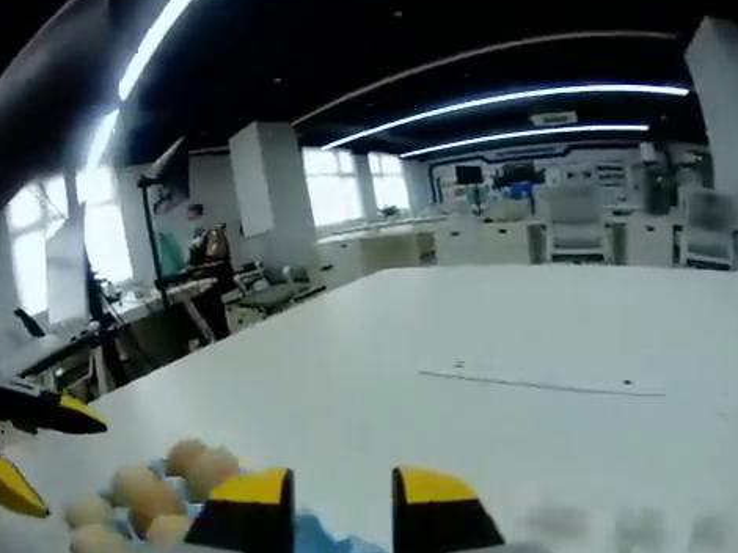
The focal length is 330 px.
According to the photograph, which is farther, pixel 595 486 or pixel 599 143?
pixel 599 143

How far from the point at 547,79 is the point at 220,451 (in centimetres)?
522.2

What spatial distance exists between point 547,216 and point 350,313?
1995mm

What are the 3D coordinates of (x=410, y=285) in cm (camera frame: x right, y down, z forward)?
(10.7, 2.1, 84.4)

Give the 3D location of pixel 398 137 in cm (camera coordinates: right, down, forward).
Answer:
(58.8, -269.2, 596.4)

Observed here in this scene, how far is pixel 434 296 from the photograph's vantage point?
702 millimetres

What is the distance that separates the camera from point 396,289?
2.710 feet

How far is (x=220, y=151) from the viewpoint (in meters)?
4.701

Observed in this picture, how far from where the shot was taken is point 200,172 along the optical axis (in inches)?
174.03

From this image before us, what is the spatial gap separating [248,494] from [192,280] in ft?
7.649

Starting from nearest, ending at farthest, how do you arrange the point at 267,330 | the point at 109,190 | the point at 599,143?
1. the point at 267,330
2. the point at 109,190
3. the point at 599,143

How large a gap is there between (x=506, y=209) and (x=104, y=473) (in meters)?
2.745

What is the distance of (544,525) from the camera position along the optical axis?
0.137 metres

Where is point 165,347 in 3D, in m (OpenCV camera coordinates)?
(-1.342, 0.444, 1.846)

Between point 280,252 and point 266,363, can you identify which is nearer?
point 266,363

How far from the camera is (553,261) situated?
6.969ft

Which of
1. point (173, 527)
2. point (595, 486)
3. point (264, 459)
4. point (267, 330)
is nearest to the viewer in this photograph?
point (173, 527)

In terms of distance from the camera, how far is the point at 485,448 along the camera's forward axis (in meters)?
0.225

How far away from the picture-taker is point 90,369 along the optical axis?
135.1 cm

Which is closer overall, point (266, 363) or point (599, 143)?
point (266, 363)

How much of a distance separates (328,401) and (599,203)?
231.3 cm

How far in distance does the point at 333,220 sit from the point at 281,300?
11.967 ft

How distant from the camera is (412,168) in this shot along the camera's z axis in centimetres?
649.8
